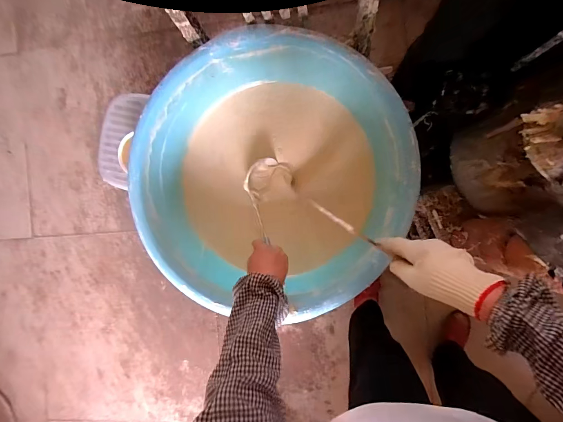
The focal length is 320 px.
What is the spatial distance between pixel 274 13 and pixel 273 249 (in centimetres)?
41.6

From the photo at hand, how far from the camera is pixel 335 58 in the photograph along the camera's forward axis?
1.867 ft

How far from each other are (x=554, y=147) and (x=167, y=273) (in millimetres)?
636

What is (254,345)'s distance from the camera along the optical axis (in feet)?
1.257

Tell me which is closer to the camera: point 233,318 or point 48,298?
point 233,318

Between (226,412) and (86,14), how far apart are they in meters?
1.679

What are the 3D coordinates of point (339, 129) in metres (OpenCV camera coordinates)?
(0.128, -0.176, 0.692)

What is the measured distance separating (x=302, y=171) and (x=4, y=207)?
1473 millimetres

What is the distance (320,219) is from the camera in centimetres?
72.6

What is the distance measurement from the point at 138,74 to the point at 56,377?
54.30 inches

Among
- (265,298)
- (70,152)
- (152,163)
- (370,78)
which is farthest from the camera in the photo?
(70,152)

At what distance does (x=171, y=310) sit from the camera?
1301 millimetres

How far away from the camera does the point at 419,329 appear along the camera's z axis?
1058mm

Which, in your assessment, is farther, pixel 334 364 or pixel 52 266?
pixel 52 266

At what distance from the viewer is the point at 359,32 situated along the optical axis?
63.9 cm

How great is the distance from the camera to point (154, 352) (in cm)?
133.0

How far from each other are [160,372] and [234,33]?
4.292 feet

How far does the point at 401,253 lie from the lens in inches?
17.41

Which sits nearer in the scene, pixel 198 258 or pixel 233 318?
pixel 233 318

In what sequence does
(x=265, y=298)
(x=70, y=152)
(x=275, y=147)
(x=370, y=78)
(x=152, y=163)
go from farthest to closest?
(x=70, y=152) → (x=275, y=147) → (x=152, y=163) → (x=370, y=78) → (x=265, y=298)

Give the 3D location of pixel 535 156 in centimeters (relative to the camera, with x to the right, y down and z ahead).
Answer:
(35.4, -7.5, 43.9)

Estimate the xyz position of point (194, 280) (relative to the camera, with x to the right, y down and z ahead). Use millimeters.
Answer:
(-164, 133, 605)

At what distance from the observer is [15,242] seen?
4.665 feet
